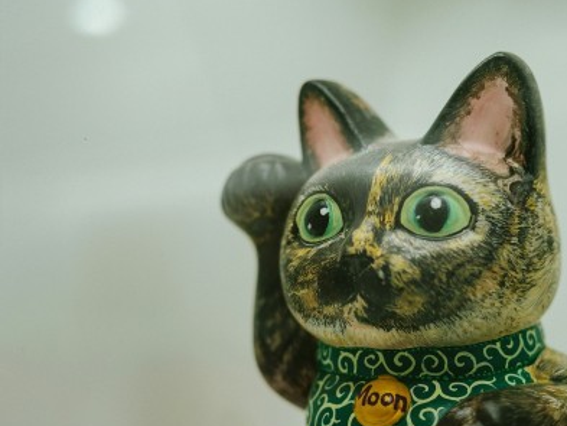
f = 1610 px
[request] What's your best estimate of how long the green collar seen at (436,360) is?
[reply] 0.111 m
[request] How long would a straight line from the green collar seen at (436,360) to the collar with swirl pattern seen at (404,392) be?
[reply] 0.022 m
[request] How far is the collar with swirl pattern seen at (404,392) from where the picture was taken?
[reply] 0.789 m
